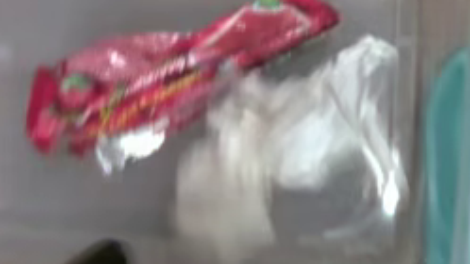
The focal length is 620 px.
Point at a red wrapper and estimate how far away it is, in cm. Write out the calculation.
Position in the image: (138, 82)
Edge pixels: (26, 122), (337, 22)
Size in the image = √((337 - 26)² + (122 - 22)²) = 327 px
Actual size ≈ 13.7 cm
Distance = focal length · actual size / size in the image = 620 · 13.7 / 327 = 26.0 cm
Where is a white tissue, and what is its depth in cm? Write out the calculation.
Position in the image: (289, 127)
Edge pixels: (175, 217), (386, 74)
Size in the image = √((386 - 175)² + (217 - 74)²) = 255 px
Actual size ≈ 11.6 cm
Distance = focal length · actual size / size in the image = 620 · 11.6 / 255 = 28.2 cm
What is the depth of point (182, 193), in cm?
27.0
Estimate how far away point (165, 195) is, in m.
0.291
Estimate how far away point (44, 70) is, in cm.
26.2
